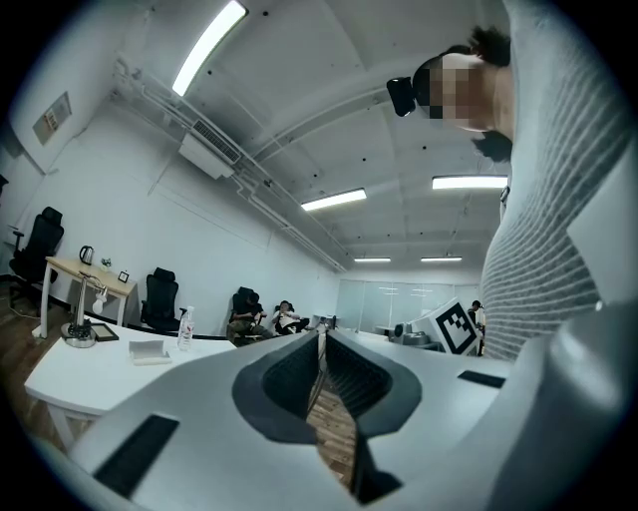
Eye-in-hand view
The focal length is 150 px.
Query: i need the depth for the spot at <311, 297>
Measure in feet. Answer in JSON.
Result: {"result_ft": 16.5}
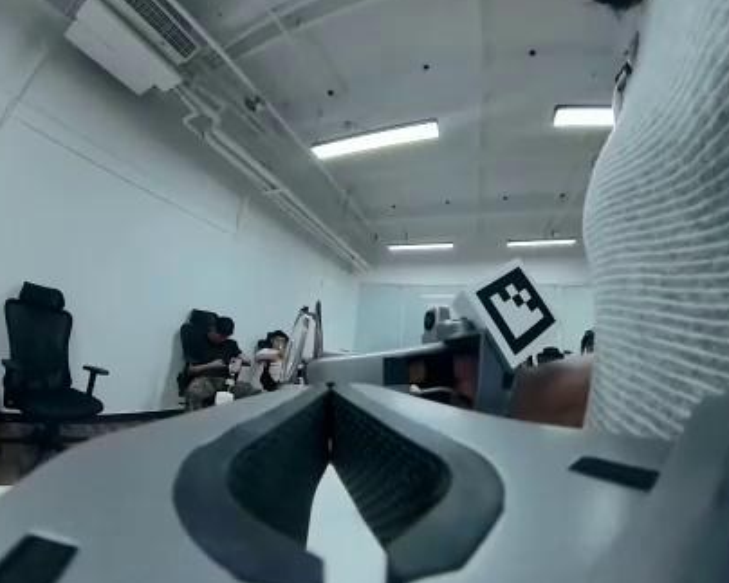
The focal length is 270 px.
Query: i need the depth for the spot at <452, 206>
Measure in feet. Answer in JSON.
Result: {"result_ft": 16.8}
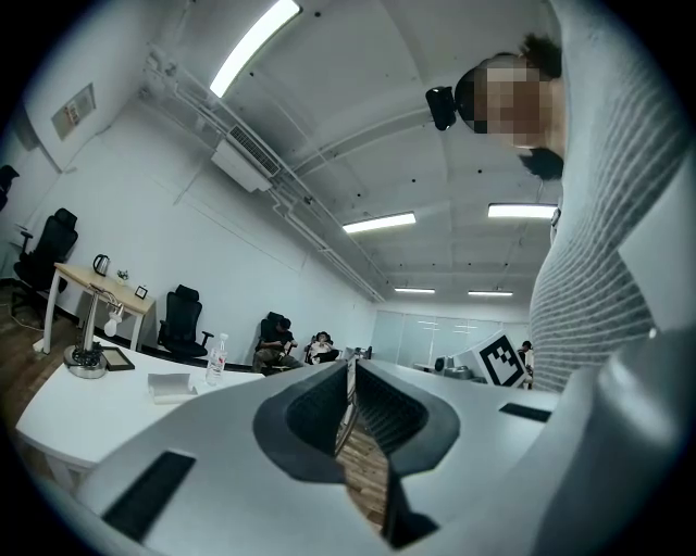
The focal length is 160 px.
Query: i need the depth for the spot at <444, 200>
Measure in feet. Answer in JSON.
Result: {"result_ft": 8.5}
